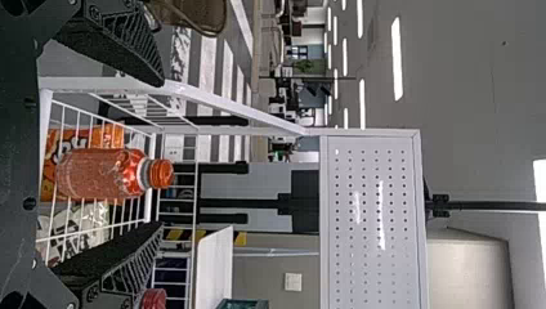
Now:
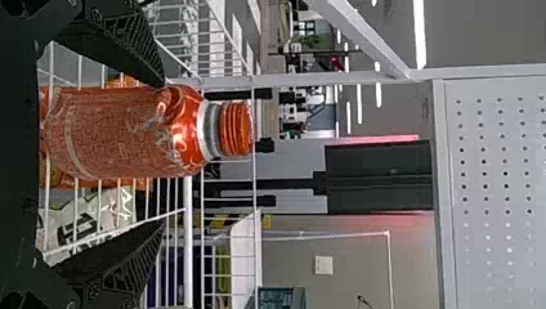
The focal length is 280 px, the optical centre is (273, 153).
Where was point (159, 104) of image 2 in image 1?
[117, 162]
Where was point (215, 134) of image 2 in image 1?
[146, 177]
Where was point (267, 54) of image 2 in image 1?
[257, 78]
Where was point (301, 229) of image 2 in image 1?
[273, 247]
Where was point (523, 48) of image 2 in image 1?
[478, 88]
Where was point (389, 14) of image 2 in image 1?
[372, 47]
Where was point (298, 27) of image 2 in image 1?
[290, 52]
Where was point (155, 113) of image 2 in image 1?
[114, 166]
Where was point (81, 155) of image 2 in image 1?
[74, 185]
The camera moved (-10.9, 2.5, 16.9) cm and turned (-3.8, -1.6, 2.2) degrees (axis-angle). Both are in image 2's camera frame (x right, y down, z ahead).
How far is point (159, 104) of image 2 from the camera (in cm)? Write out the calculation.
Match in image 1: (117, 162)
Lens distortion: small
Corrected for the turn = (117, 162) rotated by (3.8, 1.6, -2.2) degrees = (127, 149)
Disparity in y = 149 - 104 = 45 px
Pixels from centre = 149 - 153 = -4 px
Depth = (focal length * move down - pixels from centre * move ahead) / disparity = (280 * 2.5 - (-4) * 16.9) / 45 = (700 - (-67.6)) / 45 = 767.6 / 45 = 17.1 cm
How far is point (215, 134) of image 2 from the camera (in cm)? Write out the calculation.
Match in image 1: (146, 177)
Lens distortion: small
Corrected for the turn = (146, 177) rotated by (3.8, 1.6, -2.2) degrees = (156, 163)
Disparity in x = 156 - 215 = -59 px
Pixels from centre = 156 - 273 = -117 px
Depth = (focal length * move right - pixels from centre * move ahead) / disparity = (280 * (-10.9) - (-117) * 16.9) / (-59) = (-3052 - (-1977.3)) / (-59) = -1074.7 / (-59) = 18.2 cm
